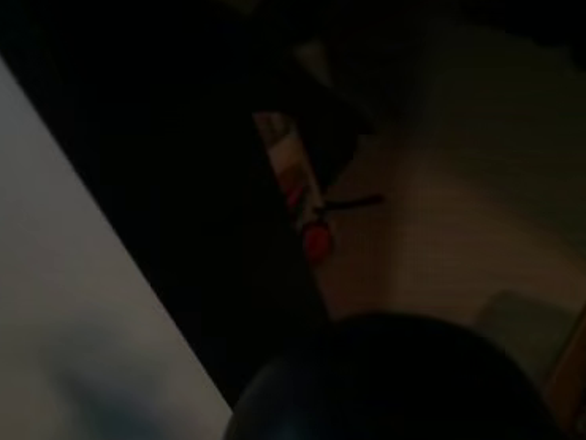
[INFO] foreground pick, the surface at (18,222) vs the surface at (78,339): the surface at (18,222)
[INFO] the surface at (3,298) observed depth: 21.8 inches
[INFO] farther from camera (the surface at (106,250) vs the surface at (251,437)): the surface at (106,250)
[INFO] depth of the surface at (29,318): 22.3 inches
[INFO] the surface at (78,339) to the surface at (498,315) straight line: 24.0 inches
